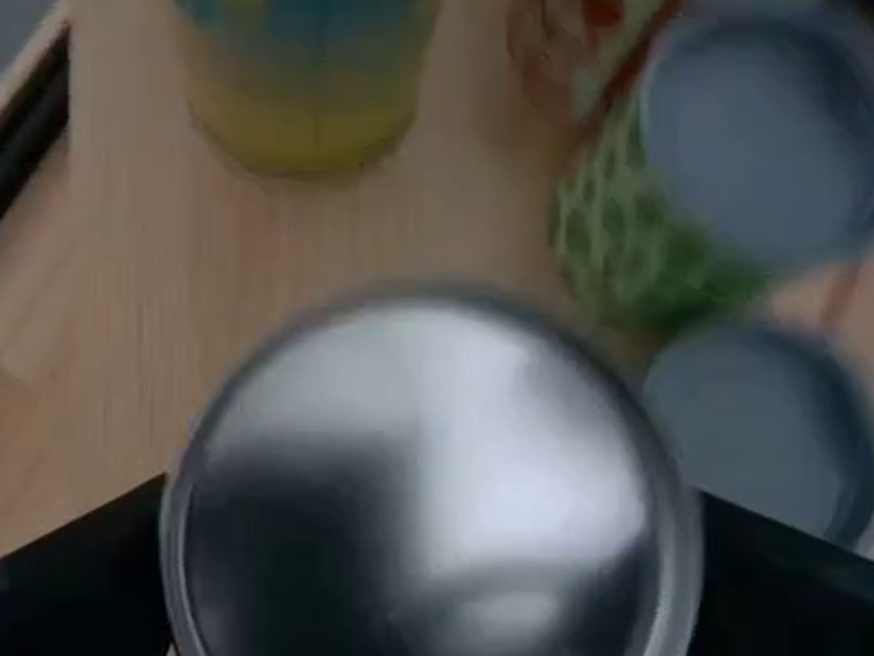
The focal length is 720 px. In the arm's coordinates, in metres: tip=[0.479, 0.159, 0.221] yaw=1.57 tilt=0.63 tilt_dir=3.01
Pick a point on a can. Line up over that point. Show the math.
Can: at (740, 184)
Going straight down, the gripper lands at: (434, 518)
Error right in the picture ≈ 0.072 m
Error up in the picture ≈ 0.073 m
Picture right, in the arm's axes = (cos(yaw), sin(yaw)) = (cos(1.57), sin(1.57)) = (0.001, 1.000)
Picture up, in the arm's axes = (-sin(yaw), cos(yaw)) = (-1.000, 0.001)
Move = error right × picture right + error up × picture up = 0.072 × (0.001, 1.000) + 0.073 × (-1.000, 0.001) = (-0.073, 0.072) m
New position = tip + move = (0.479, 0.159) + (-0.073, 0.072) = (0.406, 0.231) m
Distance to move = √((-0.073)² + 0.072²) = 0.103 m
Lined up already (within 0.02 m)? 0.103 ≥ 0.02, so no
